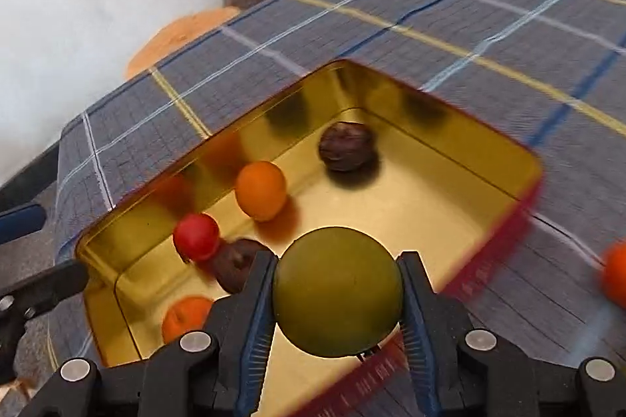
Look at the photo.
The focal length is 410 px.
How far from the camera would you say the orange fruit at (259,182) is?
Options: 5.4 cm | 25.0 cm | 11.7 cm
25.0 cm
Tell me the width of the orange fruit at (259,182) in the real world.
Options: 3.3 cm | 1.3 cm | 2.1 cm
3.3 cm
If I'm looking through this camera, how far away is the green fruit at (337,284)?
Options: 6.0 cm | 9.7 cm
9.7 cm
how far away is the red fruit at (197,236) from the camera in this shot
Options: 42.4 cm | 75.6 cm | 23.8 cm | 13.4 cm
23.8 cm
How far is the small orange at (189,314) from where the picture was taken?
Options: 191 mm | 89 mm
191 mm
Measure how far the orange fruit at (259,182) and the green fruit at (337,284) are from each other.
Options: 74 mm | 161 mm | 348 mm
161 mm
